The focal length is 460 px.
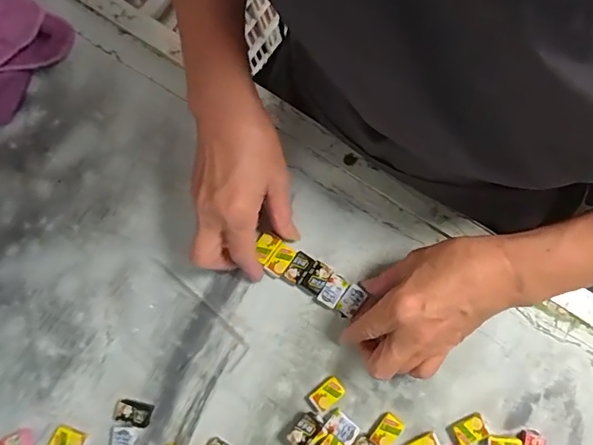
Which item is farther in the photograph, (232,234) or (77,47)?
(77,47)

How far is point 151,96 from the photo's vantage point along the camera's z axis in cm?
46.4

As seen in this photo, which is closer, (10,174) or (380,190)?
(380,190)

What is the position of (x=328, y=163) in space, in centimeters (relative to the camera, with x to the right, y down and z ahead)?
(3.2, -5.4, 42.2)

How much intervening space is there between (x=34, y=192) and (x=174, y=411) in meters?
0.235

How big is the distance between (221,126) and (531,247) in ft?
0.763

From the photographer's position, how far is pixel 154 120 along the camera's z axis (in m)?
0.458

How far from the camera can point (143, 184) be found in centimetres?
44.9

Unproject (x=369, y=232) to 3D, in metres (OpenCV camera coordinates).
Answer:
(0.067, 0.009, 0.406)

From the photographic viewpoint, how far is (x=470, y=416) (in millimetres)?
359

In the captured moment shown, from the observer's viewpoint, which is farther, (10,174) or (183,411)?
(10,174)

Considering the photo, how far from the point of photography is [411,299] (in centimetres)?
31.3

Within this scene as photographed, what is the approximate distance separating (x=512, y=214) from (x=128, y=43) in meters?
0.403

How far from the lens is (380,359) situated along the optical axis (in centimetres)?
33.5

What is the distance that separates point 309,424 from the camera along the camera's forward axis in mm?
369

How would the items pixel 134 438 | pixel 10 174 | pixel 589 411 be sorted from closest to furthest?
pixel 589 411 < pixel 134 438 < pixel 10 174

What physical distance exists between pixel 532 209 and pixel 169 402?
1.153 ft

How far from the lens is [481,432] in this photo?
352 mm

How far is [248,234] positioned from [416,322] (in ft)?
0.457

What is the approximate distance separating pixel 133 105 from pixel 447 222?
31.4 cm

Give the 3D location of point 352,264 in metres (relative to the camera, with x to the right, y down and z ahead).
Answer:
(0.052, 0.036, 0.404)

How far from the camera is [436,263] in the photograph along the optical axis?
317 mm

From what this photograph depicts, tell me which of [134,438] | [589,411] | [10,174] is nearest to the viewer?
[589,411]
